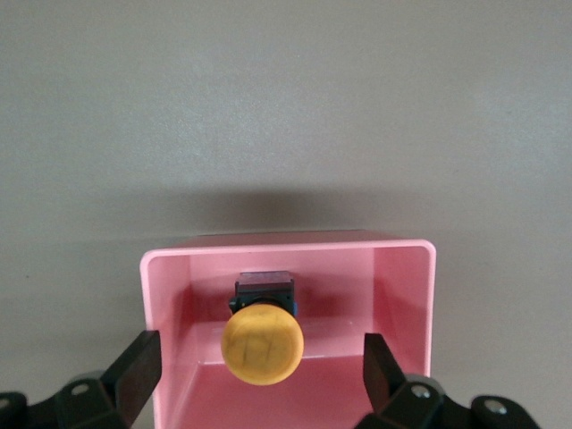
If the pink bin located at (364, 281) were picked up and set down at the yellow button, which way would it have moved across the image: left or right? Left
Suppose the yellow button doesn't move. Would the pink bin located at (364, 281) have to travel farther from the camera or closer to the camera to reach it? Closer
